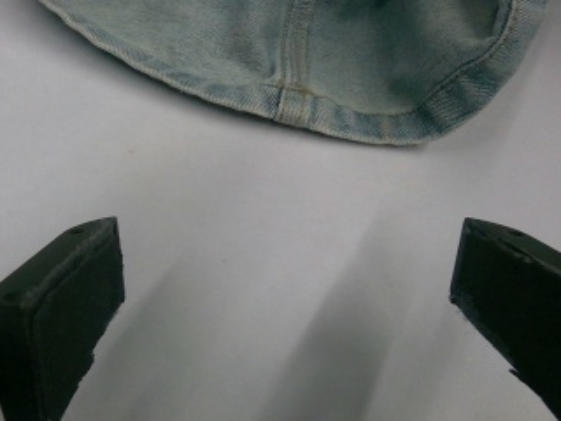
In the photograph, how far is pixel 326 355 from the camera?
0.114m

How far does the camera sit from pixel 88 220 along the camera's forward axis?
0.119 meters

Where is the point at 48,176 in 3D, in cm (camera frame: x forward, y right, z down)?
(12.3, -7.9, -1.2)

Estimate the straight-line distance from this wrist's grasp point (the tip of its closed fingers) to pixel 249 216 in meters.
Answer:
0.023

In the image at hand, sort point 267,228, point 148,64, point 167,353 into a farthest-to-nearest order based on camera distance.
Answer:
point 148,64 > point 267,228 > point 167,353

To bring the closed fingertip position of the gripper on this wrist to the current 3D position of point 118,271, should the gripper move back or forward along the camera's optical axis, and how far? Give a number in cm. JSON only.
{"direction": "back", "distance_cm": 3.0}

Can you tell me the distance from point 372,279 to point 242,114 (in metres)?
0.082

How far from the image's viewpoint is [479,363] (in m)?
0.123

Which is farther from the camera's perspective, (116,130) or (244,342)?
(116,130)

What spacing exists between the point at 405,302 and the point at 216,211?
7.0 cm

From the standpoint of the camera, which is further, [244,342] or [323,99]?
[323,99]

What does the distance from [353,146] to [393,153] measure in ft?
0.058

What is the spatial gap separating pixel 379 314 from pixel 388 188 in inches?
2.02

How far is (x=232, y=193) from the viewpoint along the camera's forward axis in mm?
135

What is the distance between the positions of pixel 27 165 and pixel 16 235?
27mm

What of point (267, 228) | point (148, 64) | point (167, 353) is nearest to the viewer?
point (167, 353)

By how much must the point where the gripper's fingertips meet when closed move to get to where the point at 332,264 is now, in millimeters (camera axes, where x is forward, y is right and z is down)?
(16, 16, 10)

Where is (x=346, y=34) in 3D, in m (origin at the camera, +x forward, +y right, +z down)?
(0.171, 0.029, -0.078)

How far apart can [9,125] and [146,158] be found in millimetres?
50

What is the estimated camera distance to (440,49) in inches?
6.04

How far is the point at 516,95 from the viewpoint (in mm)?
201

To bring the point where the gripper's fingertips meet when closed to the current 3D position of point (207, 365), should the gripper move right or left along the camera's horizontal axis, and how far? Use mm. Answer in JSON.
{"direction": "left", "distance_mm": 22}

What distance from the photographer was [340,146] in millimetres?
158

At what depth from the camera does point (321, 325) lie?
0.118 m

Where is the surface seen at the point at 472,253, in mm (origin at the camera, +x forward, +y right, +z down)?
(77, 37, 8)

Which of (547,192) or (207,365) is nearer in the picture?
(207,365)

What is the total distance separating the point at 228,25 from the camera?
0.165m
